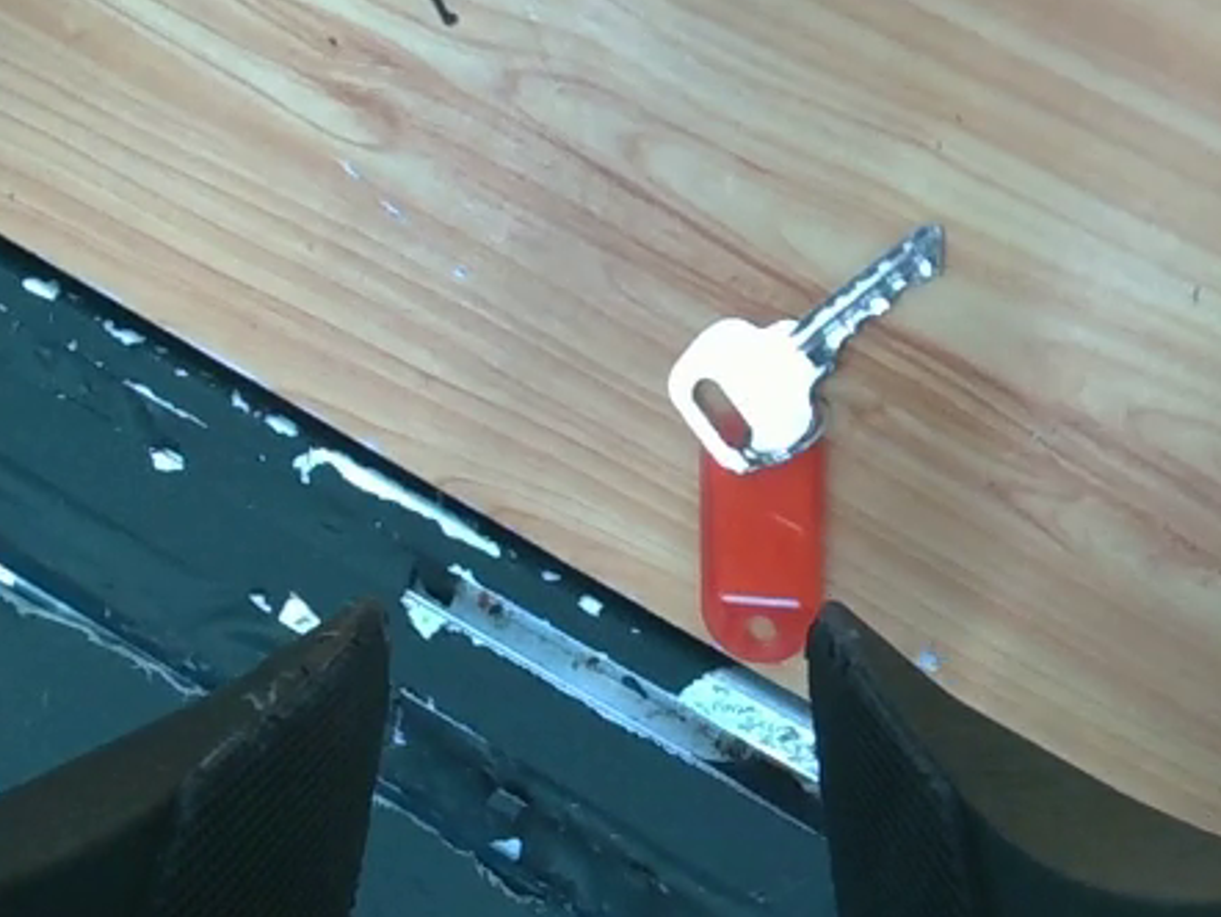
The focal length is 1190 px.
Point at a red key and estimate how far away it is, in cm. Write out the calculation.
Position in the image: (763, 506)
Edge pixels: (762, 470), (762, 661)
Apparent size = 661 - 470 = 191 px
Physical size: about 3.7 cm
Distance = focal length * physical size / apparent size = 1190 * 3.7 / 191 = 23.1 cm
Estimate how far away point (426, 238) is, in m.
0.218
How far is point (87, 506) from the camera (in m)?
0.250
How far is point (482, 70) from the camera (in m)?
0.208
